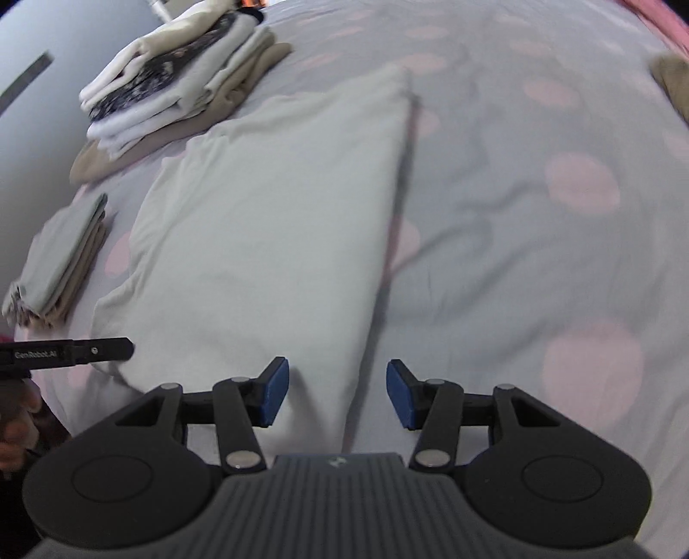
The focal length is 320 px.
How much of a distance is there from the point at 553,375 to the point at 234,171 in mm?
302

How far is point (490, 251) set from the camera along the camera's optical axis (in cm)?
18.7

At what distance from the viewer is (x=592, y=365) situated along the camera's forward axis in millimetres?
137

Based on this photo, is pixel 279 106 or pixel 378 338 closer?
pixel 378 338

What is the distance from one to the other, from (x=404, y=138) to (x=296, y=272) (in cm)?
13.9

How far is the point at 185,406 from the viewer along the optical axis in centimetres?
8.4

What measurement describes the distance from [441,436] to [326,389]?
10.4 cm

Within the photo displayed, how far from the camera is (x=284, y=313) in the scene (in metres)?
0.192

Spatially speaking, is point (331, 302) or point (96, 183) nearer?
point (331, 302)

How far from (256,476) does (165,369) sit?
7.81 inches

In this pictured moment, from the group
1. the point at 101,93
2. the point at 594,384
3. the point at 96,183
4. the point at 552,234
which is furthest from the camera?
the point at 96,183

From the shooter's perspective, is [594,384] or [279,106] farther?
[279,106]

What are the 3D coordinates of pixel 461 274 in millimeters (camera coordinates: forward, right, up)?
(187, 73, 10)

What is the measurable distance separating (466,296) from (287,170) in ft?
0.577

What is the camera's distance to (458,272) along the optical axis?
0.617 feet

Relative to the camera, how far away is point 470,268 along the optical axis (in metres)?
0.187

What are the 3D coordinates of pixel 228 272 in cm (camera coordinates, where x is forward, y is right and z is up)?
(22.2, -8.0, 1.3)

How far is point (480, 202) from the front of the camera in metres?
0.204

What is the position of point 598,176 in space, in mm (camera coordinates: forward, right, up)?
(180, 201, 89)

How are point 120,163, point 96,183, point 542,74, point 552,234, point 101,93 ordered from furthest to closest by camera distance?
1. point 96,183
2. point 120,163
3. point 101,93
4. point 542,74
5. point 552,234

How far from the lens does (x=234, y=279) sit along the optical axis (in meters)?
0.218

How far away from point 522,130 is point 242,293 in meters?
0.265

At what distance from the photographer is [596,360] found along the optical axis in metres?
0.137
